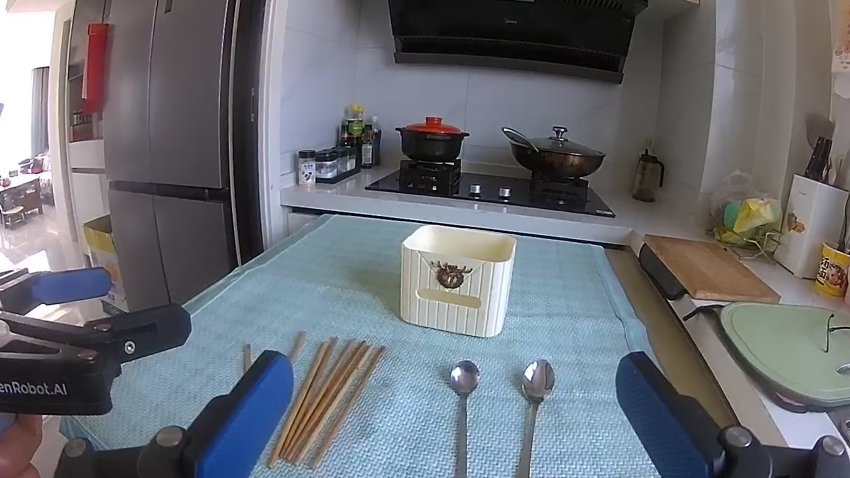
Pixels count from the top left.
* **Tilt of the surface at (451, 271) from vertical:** 2°
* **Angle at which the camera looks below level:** 20°
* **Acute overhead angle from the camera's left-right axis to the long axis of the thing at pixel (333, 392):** 75°
